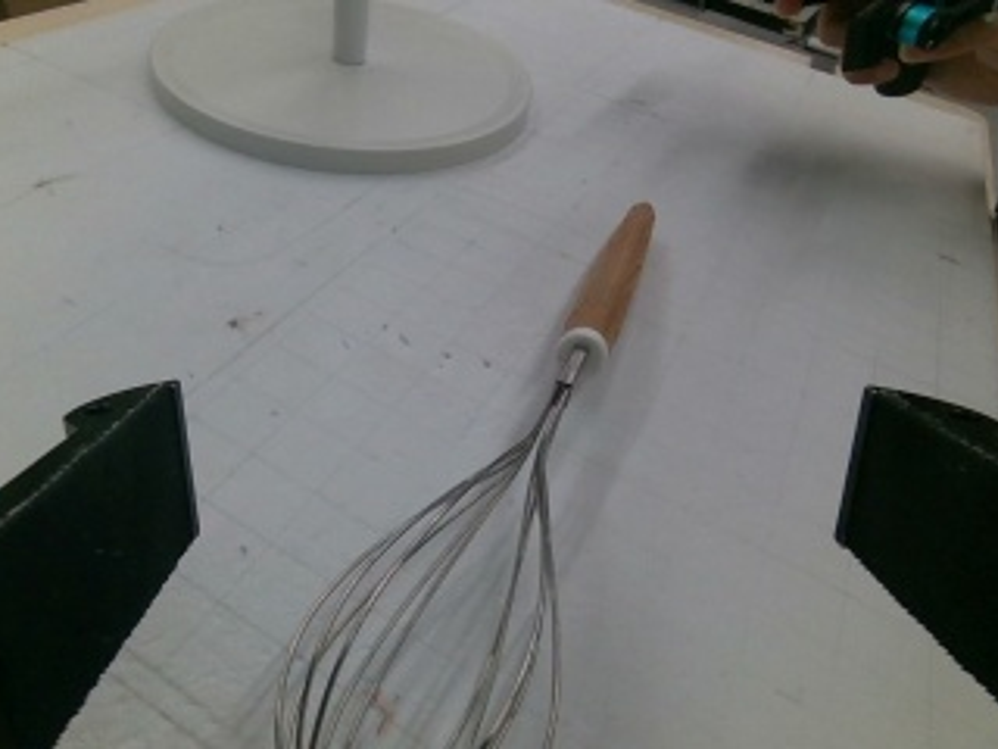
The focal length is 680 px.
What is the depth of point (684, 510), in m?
0.21
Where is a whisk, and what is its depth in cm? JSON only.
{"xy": [350, 644], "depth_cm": 16.4}
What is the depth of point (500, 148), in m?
0.35
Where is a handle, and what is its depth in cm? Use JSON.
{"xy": [594, 326], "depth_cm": 22.2}
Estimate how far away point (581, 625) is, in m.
0.18
